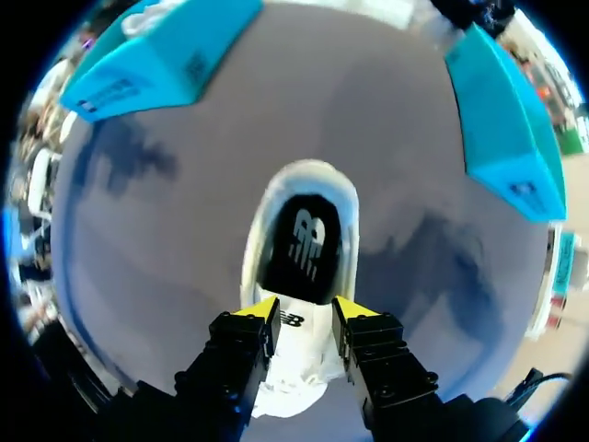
The white shoe tongue at (x=299, y=336) or the surface at (x=162, y=154), farther from camera? Reply in plain English. Comparing the white shoe tongue at (x=299, y=336) with the surface at (x=162, y=154), the object at greater depth is the surface at (x=162, y=154).
The surface at (x=177, y=229) or the surface at (x=443, y=366), farther from camera? Reply in plain English. Comparing the surface at (x=177, y=229) with the surface at (x=443, y=366), the object at greater depth is the surface at (x=443, y=366).
From this vantage point, how far off is the surface at (x=428, y=118) (cm)? Reply in plain English. The surface at (x=428, y=118) is at a depth of 21.5cm.
From this vantage point, how far off is the surface at (x=363, y=121) (cm)? Reply in plain English. Measured from the camera, the surface at (x=363, y=121) is 20.8cm away.
Roughly how far is the surface at (x=446, y=360) from the surface at (x=363, y=121) in the actual scene (cm)? Reply in plain English. The surface at (x=446, y=360) and the surface at (x=363, y=121) sit about 43.0cm from each other.
From the camera, how far is the surface at (x=446, y=360) (cm)? Reply in plain English. Along the camera's viewing axis, the surface at (x=446, y=360) is 22.6cm out.
